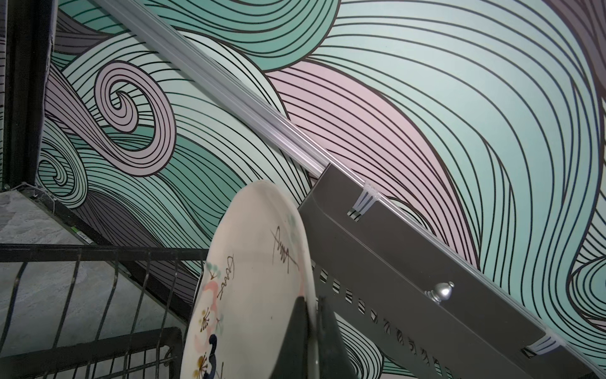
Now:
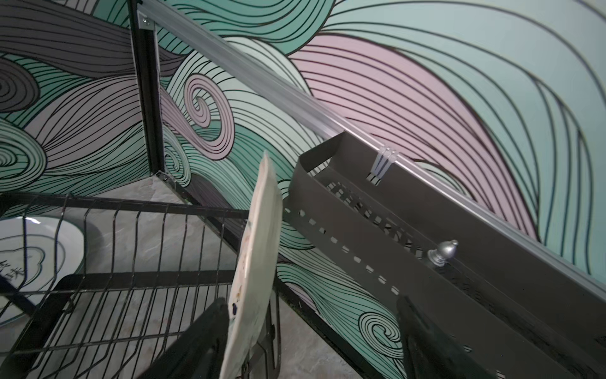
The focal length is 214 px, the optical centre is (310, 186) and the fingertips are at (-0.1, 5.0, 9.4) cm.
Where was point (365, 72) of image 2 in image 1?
[351, 109]
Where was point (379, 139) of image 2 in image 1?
[359, 175]
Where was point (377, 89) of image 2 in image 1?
[362, 128]
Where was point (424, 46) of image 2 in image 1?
[408, 99]
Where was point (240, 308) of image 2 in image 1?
out of view
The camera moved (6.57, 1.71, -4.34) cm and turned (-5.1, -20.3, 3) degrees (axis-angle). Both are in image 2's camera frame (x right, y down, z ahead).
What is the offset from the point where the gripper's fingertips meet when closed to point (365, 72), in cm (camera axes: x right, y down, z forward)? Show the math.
Match in image 1: (351, 109)
Lens distortion: small
Without the rotation = (351, 109) rotated by (5.1, 20.3, -3) degrees = (437, 68)
Disparity in x = 437 - 365 = 72 px
Pixels from centre = 437 - 310 = 127 px
Depth = (focal length × move right - pixels from centre × move ahead) / disparity = (214 × 6.57 - 127 × (-4.34)) / 72 = (1405.98 - (-551.18)) / 72 = 1957.16 / 72 = 27.2 cm
Right of the camera ≈ 6.9 cm
Down from the camera ≈ -13.7 cm
Offset = (right, down, depth) - fingertips = (6.9, -13.7, 27.2) - (-0.1, 5.0, 9.4) = (7.0, -18.7, 17.8) cm
If I closed now, would that point be between the fingertips? no
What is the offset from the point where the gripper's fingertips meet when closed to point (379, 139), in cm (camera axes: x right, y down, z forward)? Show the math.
Match in image 1: (359, 175)
Lens distortion: small
Without the rotation = (359, 175) rotated by (5.1, 20.3, -3) degrees = (450, 147)
Disparity in x = 450 - 379 = 71 px
Pixels from centre = 450 - 310 = 140 px
Depth = (focal length × move right - pixels from centre × move ahead) / disparity = (214 × 6.57 - 140 × (-4.34)) / 71 = (1405.98 - (-607.6)) / 71 = 2013.58 / 71 = 28.4 cm
Right of the camera ≈ 9.1 cm
Down from the camera ≈ -5.9 cm
Offset = (right, down, depth) - fingertips = (9.1, -5.9, 28.4) - (-0.1, 5.0, 9.4) = (9.2, -10.9, 19.0) cm
If I closed now, would that point be between the fingertips? no
